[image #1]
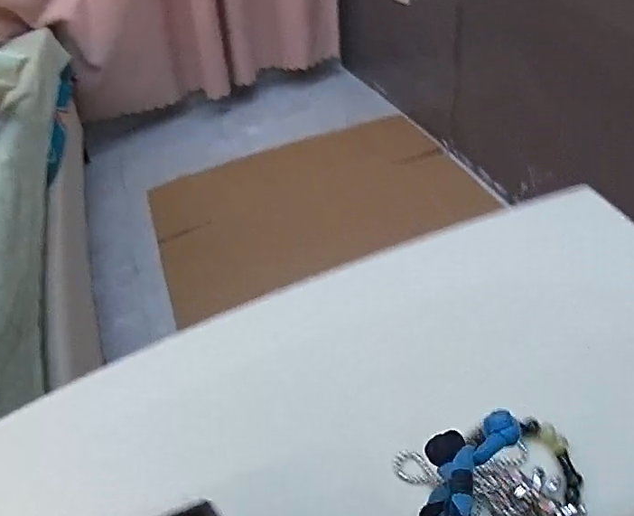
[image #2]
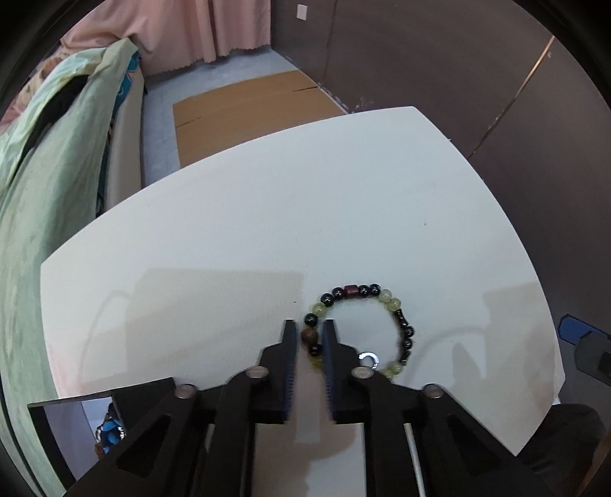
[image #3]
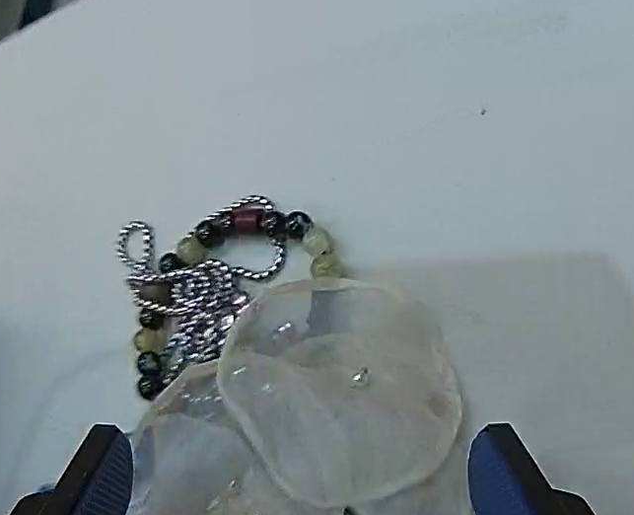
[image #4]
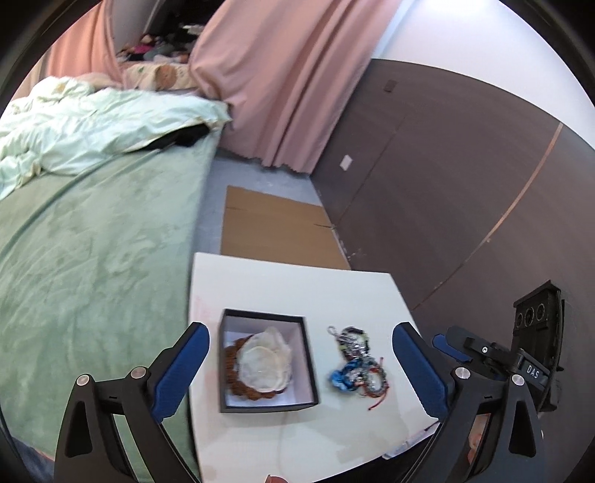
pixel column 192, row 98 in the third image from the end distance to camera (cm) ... 83.2
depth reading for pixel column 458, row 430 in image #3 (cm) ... 13.2
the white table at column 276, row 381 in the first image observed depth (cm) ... 27.9
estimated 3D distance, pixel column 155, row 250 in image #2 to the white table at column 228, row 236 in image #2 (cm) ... 5.4
